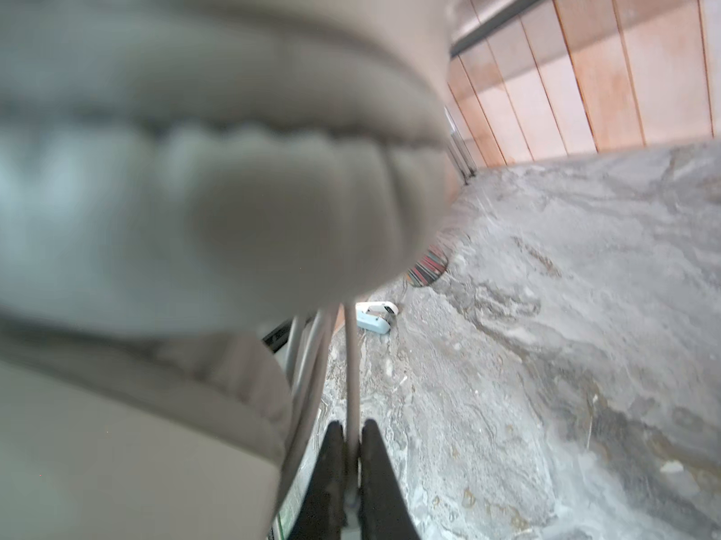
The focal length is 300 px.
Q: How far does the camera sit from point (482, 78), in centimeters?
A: 60.4 cm
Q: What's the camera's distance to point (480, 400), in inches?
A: 13.9 in
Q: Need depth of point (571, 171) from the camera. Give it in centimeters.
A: 51.8 cm
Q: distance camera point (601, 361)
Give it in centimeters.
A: 30.4 cm
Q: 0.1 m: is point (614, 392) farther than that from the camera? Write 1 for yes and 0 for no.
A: 1
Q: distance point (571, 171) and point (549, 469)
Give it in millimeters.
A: 445 mm
